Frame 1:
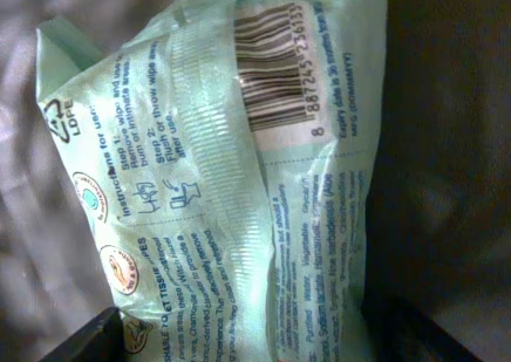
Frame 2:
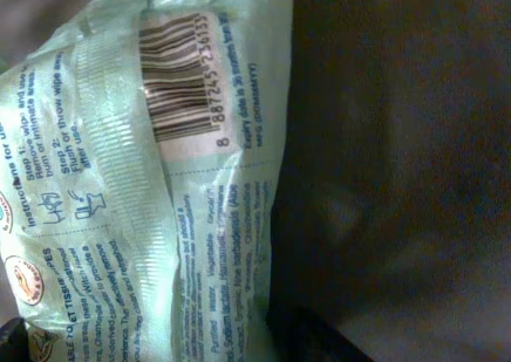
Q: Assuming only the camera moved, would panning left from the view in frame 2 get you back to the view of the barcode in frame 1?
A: yes
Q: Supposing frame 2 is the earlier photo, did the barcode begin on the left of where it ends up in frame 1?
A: yes
